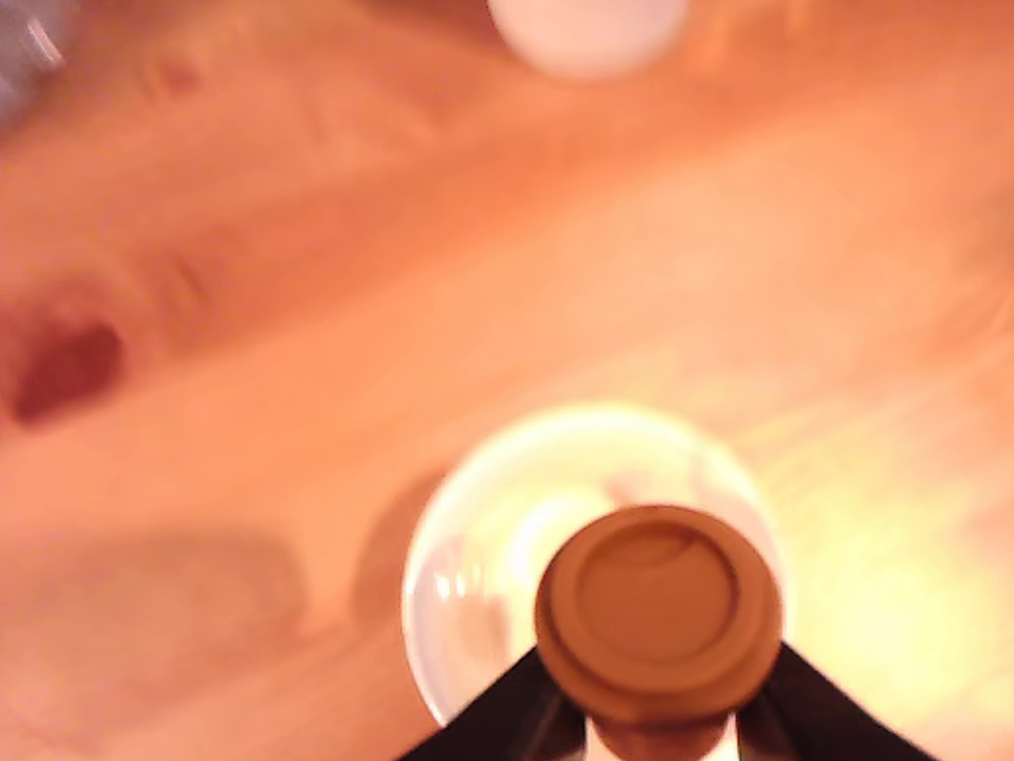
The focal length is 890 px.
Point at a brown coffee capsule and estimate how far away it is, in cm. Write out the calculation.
Pixel: (659, 614)
Opposite edges: (571, 536), (740, 705)
Size in pixels = sqrt((740 - 571)**2 + (705 - 536)**2) = 239 px
Physical size ~ 2.6 cm
Depth = focal length * physical size / size in pixels = 890 * 2.6 / 239 = 9.7 cm
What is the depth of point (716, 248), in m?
0.279
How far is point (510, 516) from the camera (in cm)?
24.3
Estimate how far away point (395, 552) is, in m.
0.259
